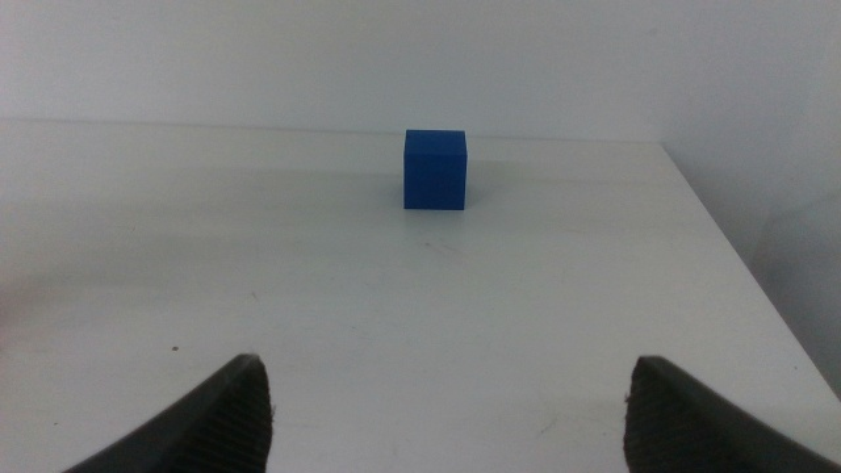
Q: Determine whether the blue cube near (x=434, y=168) is narrower than 0.02 m.
A: Nope
